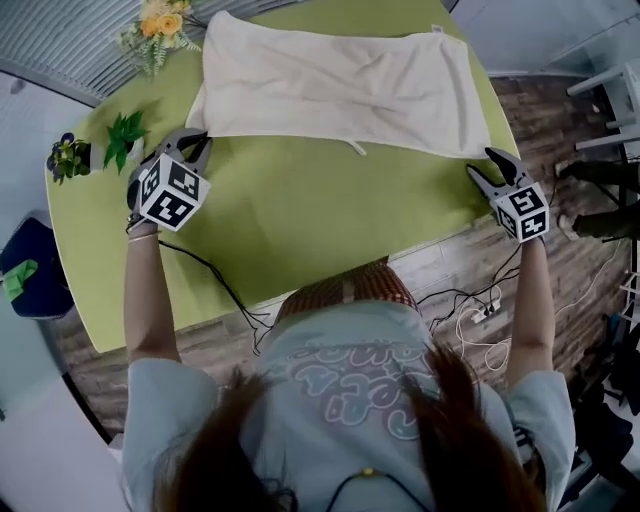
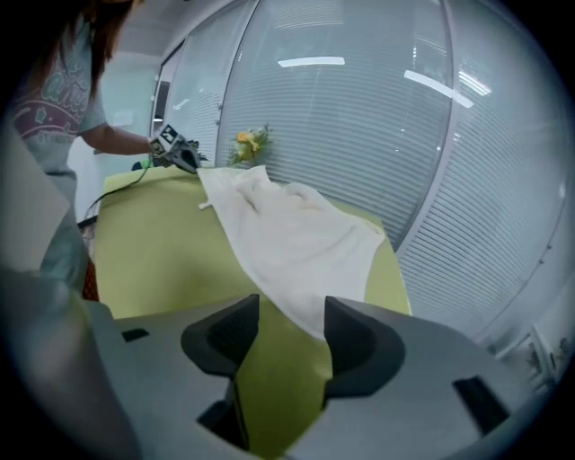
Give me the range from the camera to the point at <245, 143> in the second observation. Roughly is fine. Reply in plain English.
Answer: The estimated depth of the point at <245, 143> in the second observation from the camera is 51 centimetres.
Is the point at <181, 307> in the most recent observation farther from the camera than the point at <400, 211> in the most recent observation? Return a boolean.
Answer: false
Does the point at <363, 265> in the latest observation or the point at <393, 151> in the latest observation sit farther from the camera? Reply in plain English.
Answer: Depth comparison of the point at <363, 265> in the latest observation and the point at <393, 151> in the latest observation: the farther is the point at <393, 151> in the latest observation.
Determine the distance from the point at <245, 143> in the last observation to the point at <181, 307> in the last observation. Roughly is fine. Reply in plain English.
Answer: The point at <245, 143> in the last observation and the point at <181, 307> in the last observation are 62 centimetres apart.
